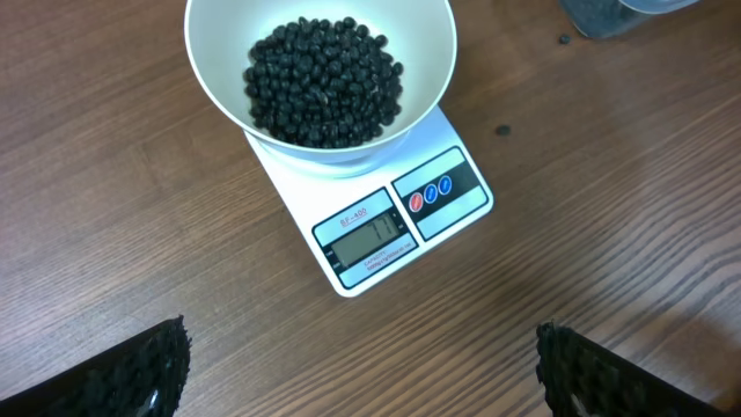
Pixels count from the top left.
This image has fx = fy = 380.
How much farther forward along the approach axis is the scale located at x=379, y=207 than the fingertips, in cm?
19.6 centimeters forward.

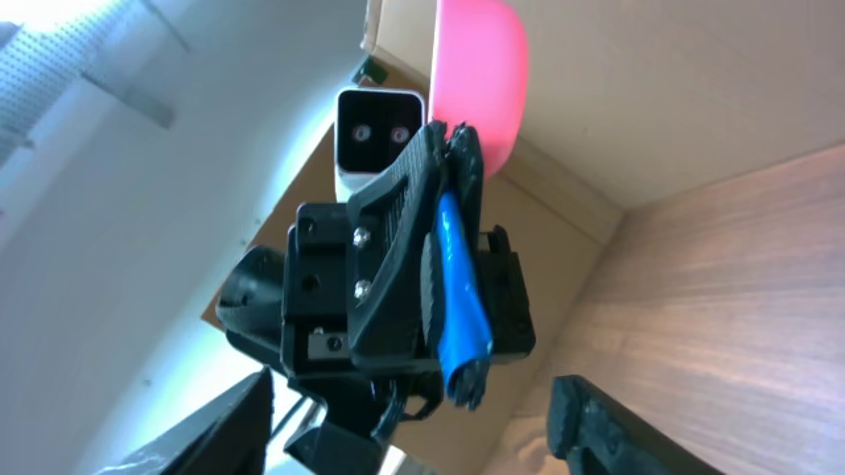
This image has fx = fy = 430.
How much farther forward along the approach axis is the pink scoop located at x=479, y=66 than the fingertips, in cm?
8.2 centimeters forward.

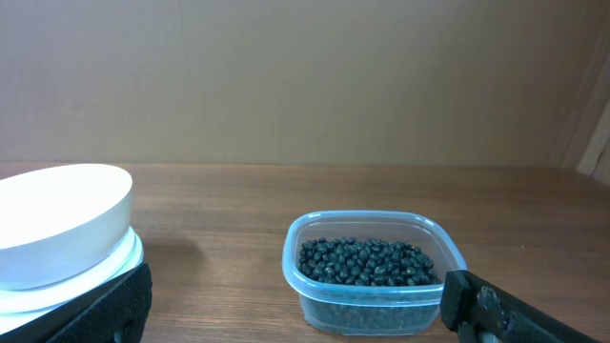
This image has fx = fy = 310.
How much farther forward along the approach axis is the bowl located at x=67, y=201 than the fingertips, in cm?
25.8 centimeters forward.

